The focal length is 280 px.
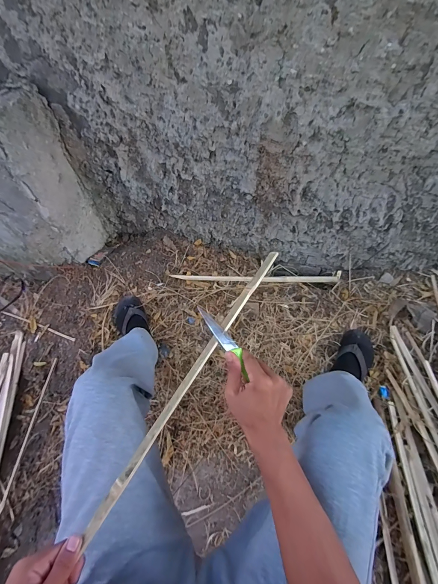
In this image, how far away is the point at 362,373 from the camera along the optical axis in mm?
815

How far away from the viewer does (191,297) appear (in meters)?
0.990

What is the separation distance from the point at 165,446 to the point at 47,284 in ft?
2.456

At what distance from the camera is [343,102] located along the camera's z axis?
64.3cm

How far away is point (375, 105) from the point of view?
632 millimetres

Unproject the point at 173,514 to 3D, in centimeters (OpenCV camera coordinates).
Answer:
(-7.9, 38.9, 48.1)

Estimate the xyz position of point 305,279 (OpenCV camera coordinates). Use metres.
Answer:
(0.334, -0.047, 1.068)

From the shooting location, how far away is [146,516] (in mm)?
427

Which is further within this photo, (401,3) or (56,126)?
(56,126)

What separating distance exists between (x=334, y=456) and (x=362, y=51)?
2.510ft

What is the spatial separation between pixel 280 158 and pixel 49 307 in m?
0.942

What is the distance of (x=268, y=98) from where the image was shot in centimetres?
66.9

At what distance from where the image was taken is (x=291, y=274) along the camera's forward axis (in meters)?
1.115

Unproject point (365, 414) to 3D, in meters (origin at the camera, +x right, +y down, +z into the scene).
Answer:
(0.222, 0.186, 0.419)

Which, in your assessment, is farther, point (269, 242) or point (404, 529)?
point (269, 242)

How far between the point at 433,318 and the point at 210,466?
2.681 feet

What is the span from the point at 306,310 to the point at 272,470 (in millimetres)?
659

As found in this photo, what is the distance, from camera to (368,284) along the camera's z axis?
39.65 inches

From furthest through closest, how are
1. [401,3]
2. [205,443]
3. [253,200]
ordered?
1. [253,200]
2. [205,443]
3. [401,3]

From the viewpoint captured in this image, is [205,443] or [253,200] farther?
[253,200]

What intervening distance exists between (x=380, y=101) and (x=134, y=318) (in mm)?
878

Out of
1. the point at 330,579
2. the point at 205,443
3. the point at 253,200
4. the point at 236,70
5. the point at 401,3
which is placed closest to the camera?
the point at 330,579

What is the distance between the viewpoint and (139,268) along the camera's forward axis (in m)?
1.050
